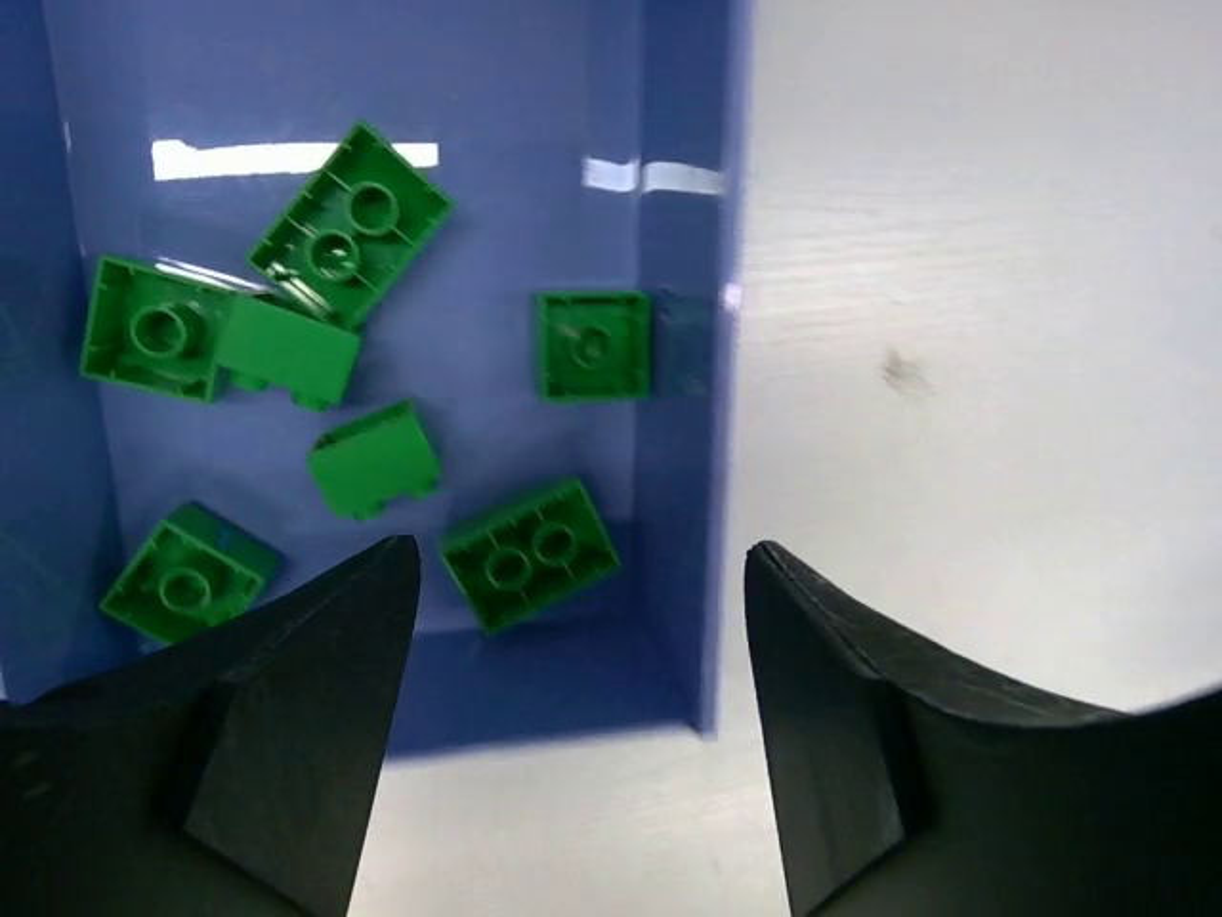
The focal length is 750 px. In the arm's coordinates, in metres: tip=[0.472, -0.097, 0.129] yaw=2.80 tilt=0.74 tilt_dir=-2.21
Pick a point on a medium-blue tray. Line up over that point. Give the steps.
Medium-blue tray: pixel (678, 480)
Going straight down, the gripper lands at: (511, 472)
Error right in the picture ~ 0.040 m
Error up in the picture ~ 0.004 m
Picture right, in the arm's axes = (cos(yaw), sin(yaw)) = (cos(2.80), sin(2.80)) = (-0.942, 0.335)
Picture up, in the arm's axes = (-sin(yaw), cos(yaw)) = (-0.335, -0.942)
Move = error right * picture right + error up * picture up = 0.040 * (-0.942, 0.335) + 0.004 * (-0.335, -0.942) = (-0.039, 0.010) m
Target = tip + move = (0.472, -0.097) + (-0.039, 0.010) = (0.433, -0.087) m
Distance to move = sqrt((-0.039)**2 + 0.010**2) = 0.040 m
Already lined up (within 0.02 m)? 0.040 >= 0.02, so no
